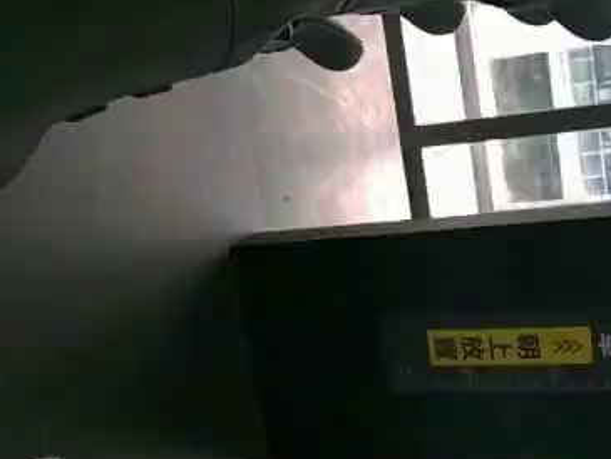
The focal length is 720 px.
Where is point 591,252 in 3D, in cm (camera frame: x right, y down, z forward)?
(15.0, 1.3, 35.8)

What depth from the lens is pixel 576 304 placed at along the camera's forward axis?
368 mm

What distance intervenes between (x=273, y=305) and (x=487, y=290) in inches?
5.51

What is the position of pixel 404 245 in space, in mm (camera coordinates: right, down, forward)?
(57, 9, 412)

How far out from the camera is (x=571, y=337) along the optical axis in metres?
0.37

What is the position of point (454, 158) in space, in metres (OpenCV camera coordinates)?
(0.445, -0.213, 2.098)

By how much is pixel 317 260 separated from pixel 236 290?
6.3 cm

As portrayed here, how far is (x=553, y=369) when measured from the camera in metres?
0.38

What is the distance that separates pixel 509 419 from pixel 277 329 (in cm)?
15.4

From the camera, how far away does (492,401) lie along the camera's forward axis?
1.318 ft

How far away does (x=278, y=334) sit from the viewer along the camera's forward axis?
1.524 ft

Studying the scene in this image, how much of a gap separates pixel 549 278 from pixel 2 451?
262mm

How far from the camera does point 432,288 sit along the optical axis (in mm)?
407

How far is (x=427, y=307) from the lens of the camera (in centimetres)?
41.0

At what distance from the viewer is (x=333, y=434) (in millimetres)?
457

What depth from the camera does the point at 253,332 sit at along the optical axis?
1.558 feet
